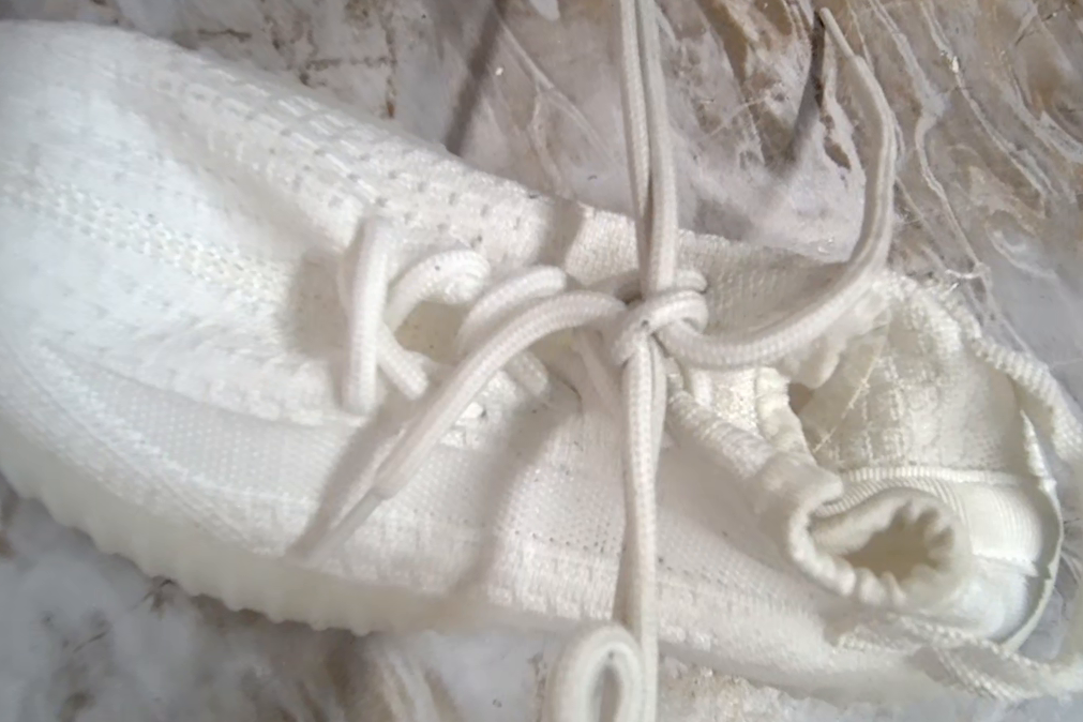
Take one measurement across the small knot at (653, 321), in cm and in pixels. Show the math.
Real size ≈ 1.6 cm
Opposite edges: (606, 343), (704, 298)
Apparent size = √((704 - 606)² + (343 - 298)²) = 108 px
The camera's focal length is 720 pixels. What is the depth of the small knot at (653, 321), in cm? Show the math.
Depth = focal length · real size / apparent size = 720 · 1.6 / 108 = 10.7 cm
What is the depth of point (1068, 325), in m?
0.206
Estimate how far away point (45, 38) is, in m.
0.120
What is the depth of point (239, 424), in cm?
11.6
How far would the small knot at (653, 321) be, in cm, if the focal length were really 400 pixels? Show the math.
Depth = focal length · real size / apparent size = 400 · 1.6 / 108 = 5.9 cm
